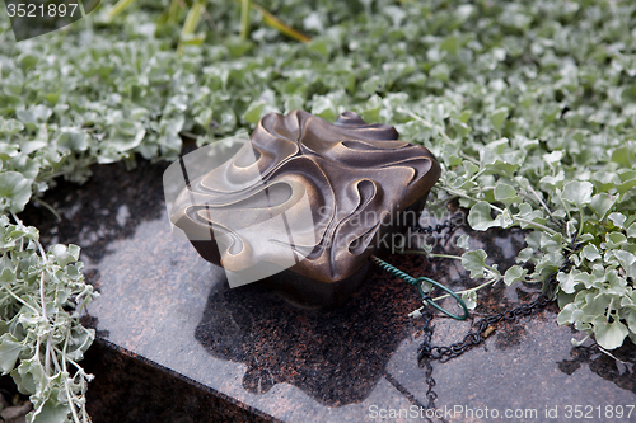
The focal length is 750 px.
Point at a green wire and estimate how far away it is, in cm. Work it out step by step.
Pixel: (420, 288)
Endpoints: (370, 257), (467, 314)
Apparent span = √((467 - 370)² + (314 - 257)²) = 113 px
Physical span ≈ 8.9 cm
Distance from the camera = focal length · physical span / apparent span = 750 · 8.9 / 113 = 59.1 cm
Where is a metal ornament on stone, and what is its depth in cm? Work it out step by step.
Pixel: (305, 202)
Endpoints: (188, 238), (438, 167)
Apparent span = √((438 - 188)² + (238 - 167)²) = 260 px
Physical span ≈ 20.3 cm
Distance from the camera = focal length · physical span / apparent span = 750 · 20.3 / 260 = 58.6 cm
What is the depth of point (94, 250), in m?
0.688
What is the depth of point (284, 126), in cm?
65.7
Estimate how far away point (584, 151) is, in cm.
72.3
